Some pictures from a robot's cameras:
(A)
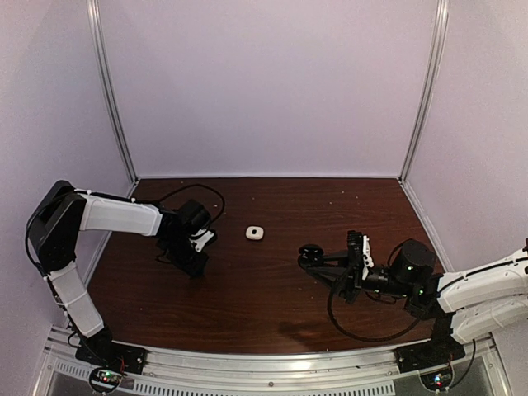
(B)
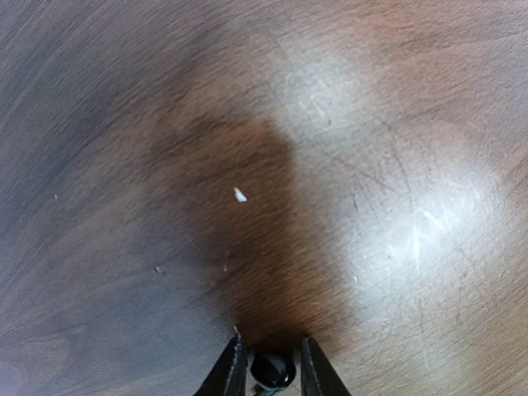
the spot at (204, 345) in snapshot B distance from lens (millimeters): 94
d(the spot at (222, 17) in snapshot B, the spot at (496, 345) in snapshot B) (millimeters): 182
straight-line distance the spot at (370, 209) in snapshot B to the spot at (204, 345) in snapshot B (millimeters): 77
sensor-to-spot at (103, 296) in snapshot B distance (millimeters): 91
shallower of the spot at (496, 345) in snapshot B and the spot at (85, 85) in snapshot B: spot at (85, 85) in snapshot B
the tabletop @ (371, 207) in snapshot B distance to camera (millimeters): 81
